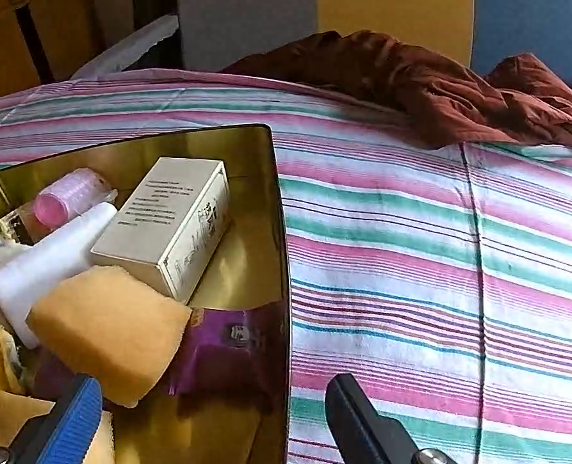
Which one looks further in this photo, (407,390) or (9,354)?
(407,390)

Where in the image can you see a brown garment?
(445, 88)

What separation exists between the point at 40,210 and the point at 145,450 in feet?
0.67

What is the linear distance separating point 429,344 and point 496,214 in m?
0.15

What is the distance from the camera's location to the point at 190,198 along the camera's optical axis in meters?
0.24

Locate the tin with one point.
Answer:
(278, 273)

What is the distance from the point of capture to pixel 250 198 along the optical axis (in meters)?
0.32

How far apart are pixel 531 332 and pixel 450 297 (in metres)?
0.07

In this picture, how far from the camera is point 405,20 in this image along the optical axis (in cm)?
79.7

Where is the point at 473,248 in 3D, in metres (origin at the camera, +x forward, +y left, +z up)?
(0.278, -0.145, -0.009)

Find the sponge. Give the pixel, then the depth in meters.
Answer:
[111, 331], 0.163 meters

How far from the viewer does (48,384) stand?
16.7 cm

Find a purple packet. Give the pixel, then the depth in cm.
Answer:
[227,344], 18.4 cm

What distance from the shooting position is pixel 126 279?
0.19 m

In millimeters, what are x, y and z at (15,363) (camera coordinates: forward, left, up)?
(161, 139, -67)

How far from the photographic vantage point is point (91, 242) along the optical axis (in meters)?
0.22

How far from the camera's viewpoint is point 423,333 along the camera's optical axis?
0.23 metres

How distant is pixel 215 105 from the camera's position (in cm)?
45.0

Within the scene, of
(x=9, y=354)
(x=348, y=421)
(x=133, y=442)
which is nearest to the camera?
(x=348, y=421)

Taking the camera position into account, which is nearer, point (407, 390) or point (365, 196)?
point (407, 390)

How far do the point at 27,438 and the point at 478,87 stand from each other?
46.7cm
